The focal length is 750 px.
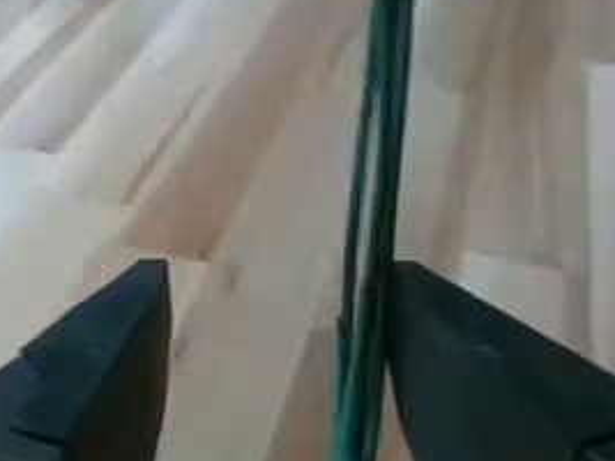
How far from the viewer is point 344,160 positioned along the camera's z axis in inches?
12.64

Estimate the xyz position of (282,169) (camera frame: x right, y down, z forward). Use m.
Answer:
(-0.012, -0.026, 0.317)

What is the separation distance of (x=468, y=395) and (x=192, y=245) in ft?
0.699

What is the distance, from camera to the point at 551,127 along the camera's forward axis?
0.337m

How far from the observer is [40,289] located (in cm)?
26.8

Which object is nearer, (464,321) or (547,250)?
(464,321)

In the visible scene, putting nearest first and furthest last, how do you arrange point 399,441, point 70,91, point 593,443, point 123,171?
point 593,443, point 399,441, point 123,171, point 70,91

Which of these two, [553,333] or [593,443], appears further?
[553,333]

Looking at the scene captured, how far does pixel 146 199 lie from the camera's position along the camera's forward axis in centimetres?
30.4

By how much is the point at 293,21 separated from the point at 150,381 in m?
0.352

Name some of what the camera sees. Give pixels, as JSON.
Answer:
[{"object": "thin stem", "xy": [371, 213]}]

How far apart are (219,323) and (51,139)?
5.44 inches

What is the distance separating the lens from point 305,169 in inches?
12.50

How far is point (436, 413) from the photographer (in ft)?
0.293

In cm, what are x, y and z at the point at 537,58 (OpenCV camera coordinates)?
(11.2, -8.5, 37.6)

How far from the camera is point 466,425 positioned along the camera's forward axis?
8.3cm

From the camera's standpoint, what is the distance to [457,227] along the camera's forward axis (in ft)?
0.958

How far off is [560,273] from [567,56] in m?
0.148
